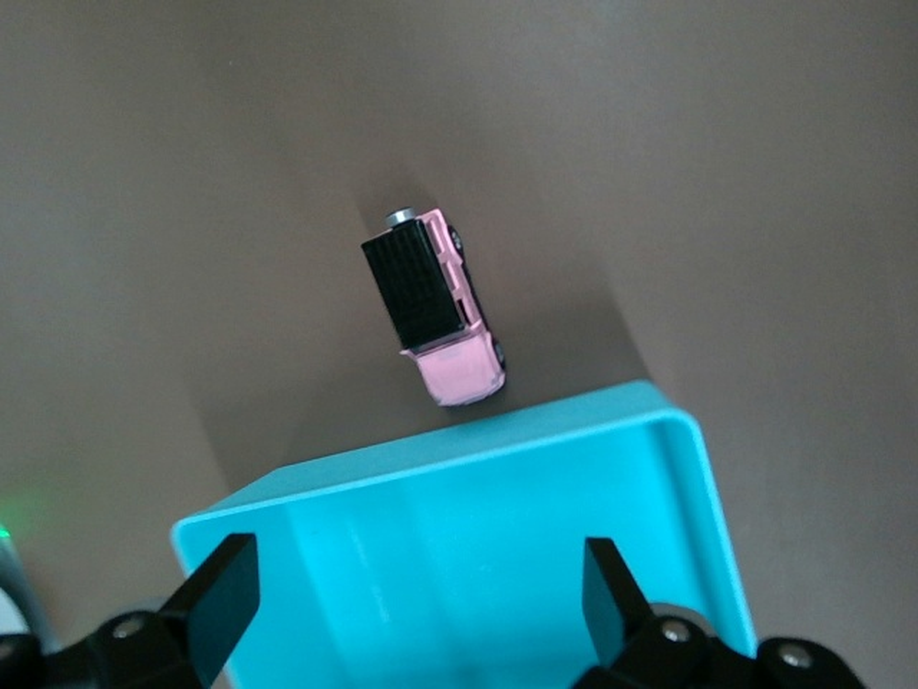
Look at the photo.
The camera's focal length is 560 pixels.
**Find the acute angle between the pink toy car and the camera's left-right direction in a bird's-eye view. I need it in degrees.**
68

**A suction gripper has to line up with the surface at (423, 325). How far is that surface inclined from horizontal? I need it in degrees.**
5

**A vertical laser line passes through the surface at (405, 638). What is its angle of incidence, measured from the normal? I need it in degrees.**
1

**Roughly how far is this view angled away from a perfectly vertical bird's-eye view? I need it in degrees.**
17

